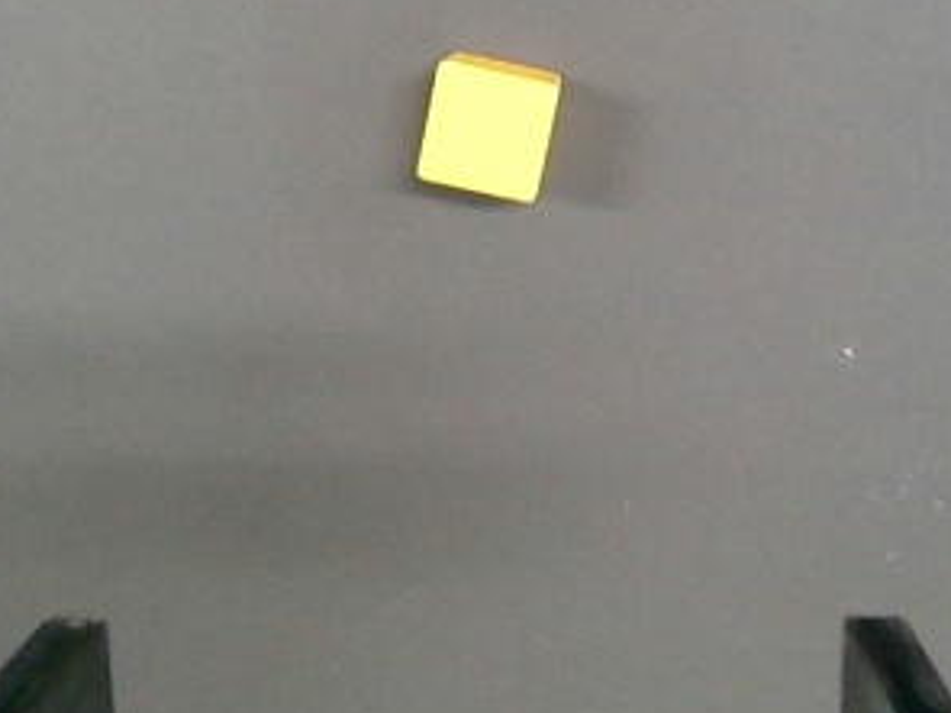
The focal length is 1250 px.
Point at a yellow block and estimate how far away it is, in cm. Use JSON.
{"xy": [494, 104], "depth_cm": 50.2}
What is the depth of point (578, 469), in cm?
58.1
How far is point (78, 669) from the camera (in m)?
0.14
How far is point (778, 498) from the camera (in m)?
0.58
